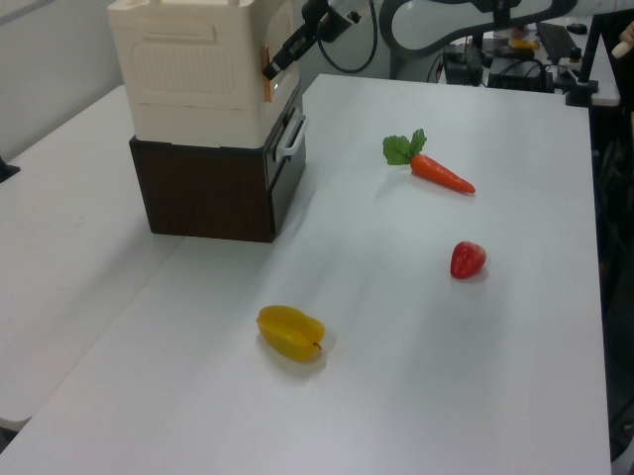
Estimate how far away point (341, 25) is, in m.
0.954
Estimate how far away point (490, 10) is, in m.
0.805
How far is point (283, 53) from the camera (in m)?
0.981
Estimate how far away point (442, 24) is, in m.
0.821
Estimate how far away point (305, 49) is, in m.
1.005
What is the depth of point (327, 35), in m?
0.968
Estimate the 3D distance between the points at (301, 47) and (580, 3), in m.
0.415
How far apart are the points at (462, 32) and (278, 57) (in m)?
0.320
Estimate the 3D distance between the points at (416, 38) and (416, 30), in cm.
1.1
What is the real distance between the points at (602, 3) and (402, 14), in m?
0.269
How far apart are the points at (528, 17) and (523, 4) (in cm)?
2.0
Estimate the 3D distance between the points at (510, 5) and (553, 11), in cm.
5.7
